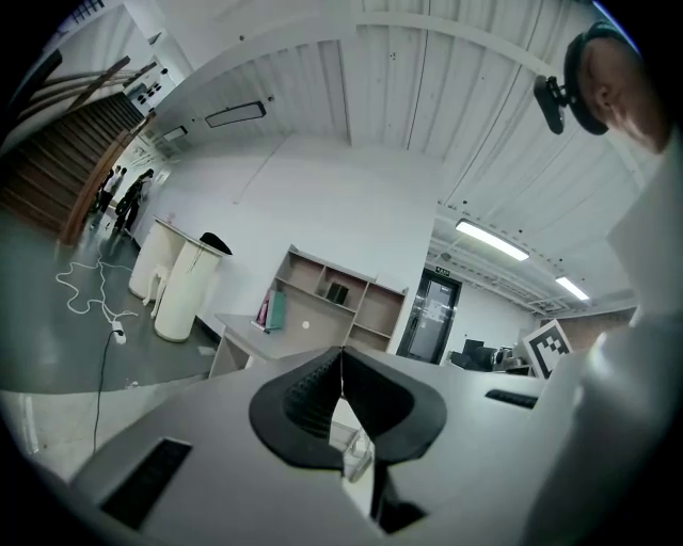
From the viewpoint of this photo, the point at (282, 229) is 135.9 cm away.
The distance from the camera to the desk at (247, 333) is 76.6 cm.
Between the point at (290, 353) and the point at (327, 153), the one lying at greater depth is the point at (327, 153).
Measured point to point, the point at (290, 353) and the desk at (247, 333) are 26.1 cm apart.
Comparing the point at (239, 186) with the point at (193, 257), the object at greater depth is the point at (239, 186).
